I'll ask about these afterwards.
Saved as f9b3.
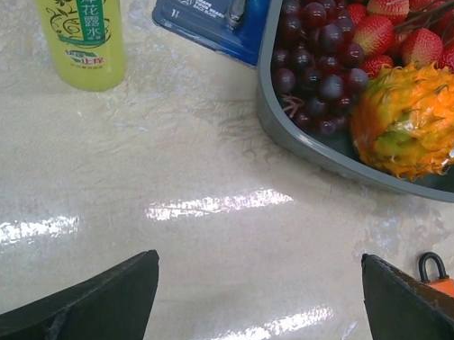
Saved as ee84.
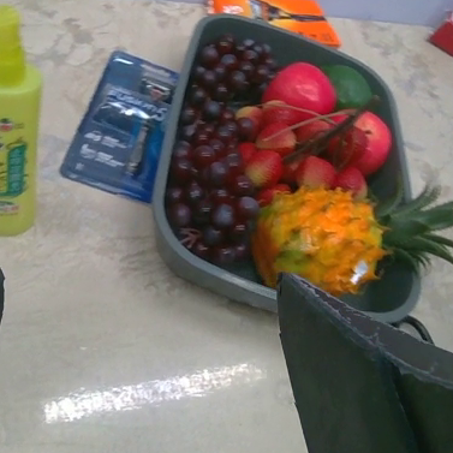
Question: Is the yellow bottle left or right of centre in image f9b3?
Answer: Left.

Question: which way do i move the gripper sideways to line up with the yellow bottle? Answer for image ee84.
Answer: Left.

